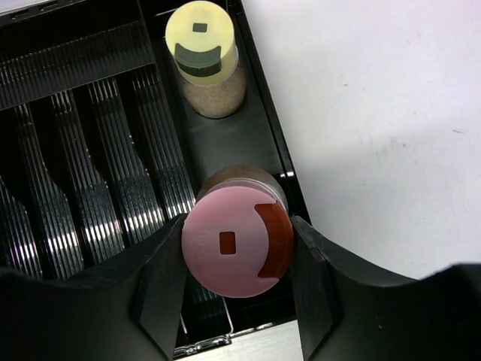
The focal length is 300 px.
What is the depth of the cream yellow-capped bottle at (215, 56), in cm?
21.3
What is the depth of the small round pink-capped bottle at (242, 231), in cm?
12.4
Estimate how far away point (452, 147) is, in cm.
29.6
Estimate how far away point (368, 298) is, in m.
0.052
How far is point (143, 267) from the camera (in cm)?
8.2
